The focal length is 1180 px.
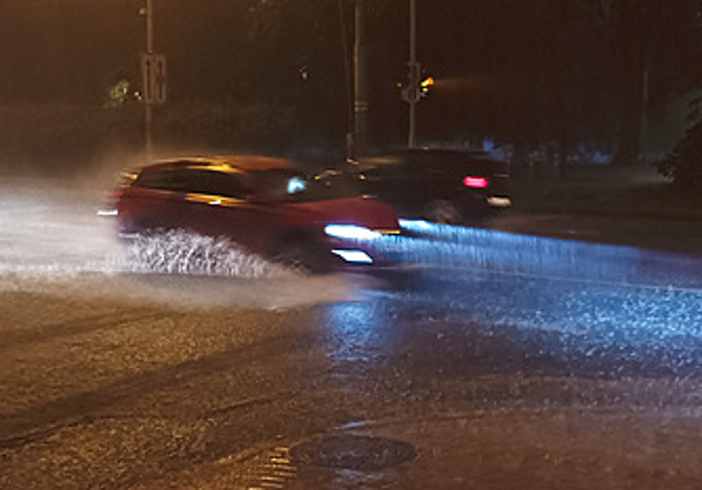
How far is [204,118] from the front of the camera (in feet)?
146

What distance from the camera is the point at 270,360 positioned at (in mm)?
10154

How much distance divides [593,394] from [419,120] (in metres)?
30.7

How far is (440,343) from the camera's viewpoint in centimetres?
1095

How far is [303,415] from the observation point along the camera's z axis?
833 cm

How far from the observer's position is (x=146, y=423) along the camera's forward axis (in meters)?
8.16

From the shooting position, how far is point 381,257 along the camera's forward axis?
48.4 ft

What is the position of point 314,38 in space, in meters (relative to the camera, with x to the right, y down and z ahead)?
(-1.31, -7.34, 41.87)

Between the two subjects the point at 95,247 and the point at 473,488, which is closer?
the point at 473,488

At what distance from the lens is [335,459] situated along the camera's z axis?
7.14m

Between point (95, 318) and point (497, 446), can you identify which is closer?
point (497, 446)

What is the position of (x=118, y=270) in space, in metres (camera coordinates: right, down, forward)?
(-3.18, 0.34, 16.16)

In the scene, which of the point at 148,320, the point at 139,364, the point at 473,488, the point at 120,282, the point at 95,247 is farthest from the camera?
the point at 95,247

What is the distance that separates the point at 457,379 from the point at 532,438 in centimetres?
185

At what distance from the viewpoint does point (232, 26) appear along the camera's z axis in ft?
159

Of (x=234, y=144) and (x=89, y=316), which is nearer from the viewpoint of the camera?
(x=89, y=316)

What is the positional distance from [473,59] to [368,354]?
89.3 ft

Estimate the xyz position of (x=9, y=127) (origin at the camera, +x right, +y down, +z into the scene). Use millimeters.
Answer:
(-14509, -4990, 49736)

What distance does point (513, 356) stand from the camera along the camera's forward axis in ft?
34.0

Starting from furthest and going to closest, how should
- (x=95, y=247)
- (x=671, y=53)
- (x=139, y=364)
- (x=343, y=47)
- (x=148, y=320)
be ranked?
(x=343, y=47) > (x=671, y=53) > (x=95, y=247) > (x=148, y=320) > (x=139, y=364)

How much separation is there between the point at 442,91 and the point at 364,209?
23555 mm

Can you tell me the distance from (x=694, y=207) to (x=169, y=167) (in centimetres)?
1702

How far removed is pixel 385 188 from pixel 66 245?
5.81 metres
